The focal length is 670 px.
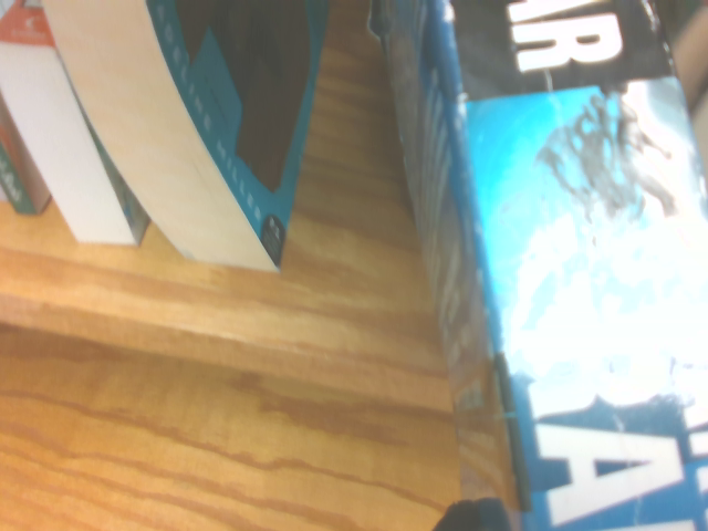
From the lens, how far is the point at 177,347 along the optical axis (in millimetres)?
238

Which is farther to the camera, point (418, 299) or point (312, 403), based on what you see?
point (312, 403)

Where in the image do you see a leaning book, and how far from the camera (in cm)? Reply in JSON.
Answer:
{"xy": [165, 132], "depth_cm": 21.2}

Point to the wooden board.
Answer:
(220, 366)

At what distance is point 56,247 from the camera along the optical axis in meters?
0.24

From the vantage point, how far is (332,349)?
0.24m

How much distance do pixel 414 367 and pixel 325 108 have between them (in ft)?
0.48

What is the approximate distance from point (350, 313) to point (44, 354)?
1.401 ft

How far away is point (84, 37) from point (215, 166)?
5.4 centimetres

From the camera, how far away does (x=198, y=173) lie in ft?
0.73

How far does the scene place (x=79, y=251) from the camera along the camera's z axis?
245 millimetres

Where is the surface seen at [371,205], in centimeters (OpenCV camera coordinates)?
(0.6, -2.3, 28.9)

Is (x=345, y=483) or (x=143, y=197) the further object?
(x=345, y=483)

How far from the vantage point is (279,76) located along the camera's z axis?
29.2 centimetres

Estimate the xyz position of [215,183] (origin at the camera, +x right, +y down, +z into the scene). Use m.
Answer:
(-0.047, -0.026, 0.226)

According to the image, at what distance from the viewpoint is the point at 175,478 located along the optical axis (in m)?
0.53

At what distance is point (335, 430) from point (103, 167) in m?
0.41

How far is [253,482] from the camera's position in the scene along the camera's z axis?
0.54 m
